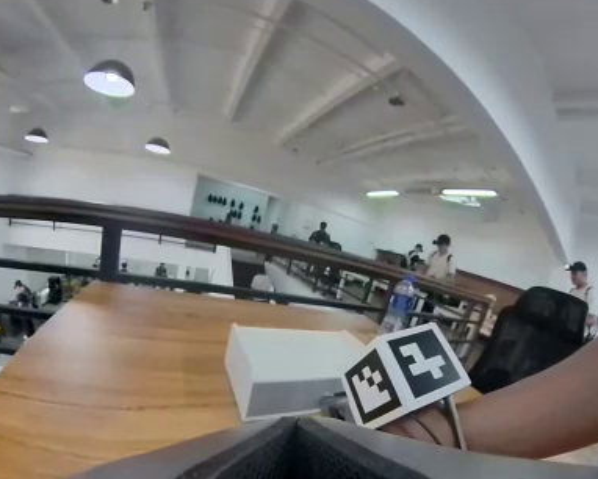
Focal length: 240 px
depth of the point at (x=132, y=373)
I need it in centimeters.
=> 26.5 centimeters
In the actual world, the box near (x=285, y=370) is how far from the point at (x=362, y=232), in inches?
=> 250.0 inches
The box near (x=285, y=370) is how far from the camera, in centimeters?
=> 28.1 centimeters
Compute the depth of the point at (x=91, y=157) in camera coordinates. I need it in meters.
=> 4.939 meters
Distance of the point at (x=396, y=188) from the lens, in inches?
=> 241.4 inches
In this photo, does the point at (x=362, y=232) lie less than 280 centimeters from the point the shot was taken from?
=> nope
